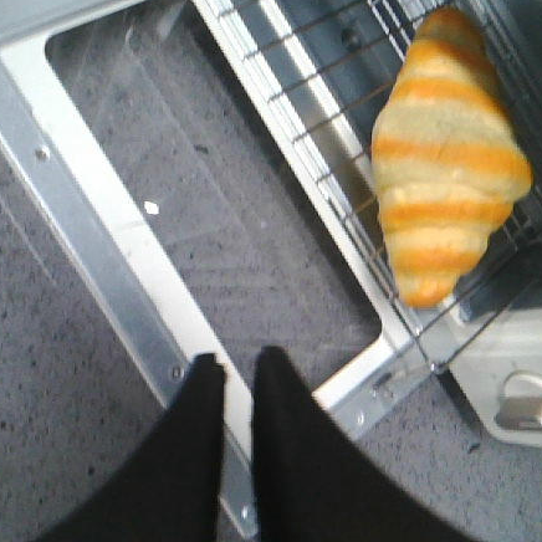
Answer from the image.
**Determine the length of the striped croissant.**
Probably 10.7 cm.

